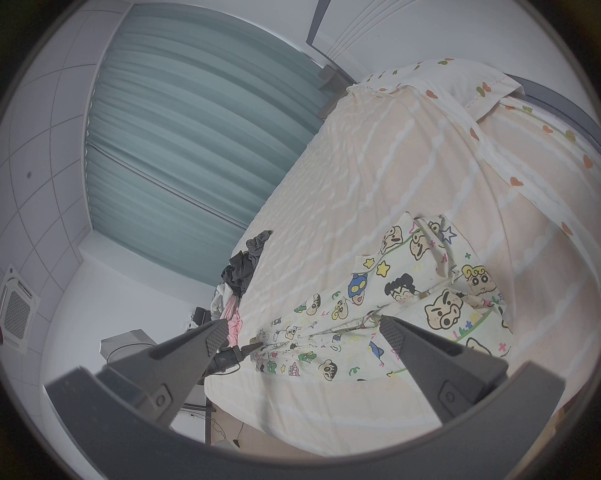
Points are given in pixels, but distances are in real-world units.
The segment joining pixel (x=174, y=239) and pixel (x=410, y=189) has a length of 254.2 centimetres.
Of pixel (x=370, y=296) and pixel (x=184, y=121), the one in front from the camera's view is pixel (x=370, y=296).
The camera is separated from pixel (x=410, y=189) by 23.5 centimetres.
